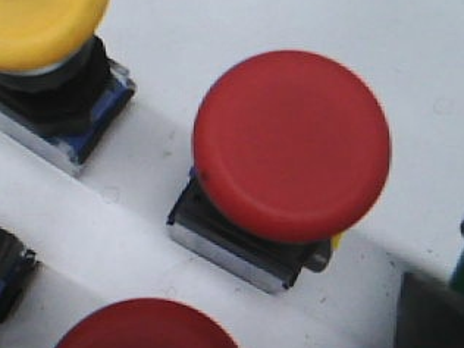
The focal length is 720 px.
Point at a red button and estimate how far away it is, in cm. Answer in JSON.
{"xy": [290, 131], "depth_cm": 13.6}
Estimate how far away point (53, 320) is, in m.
0.197
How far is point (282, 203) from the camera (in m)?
0.132
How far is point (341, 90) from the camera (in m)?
0.139
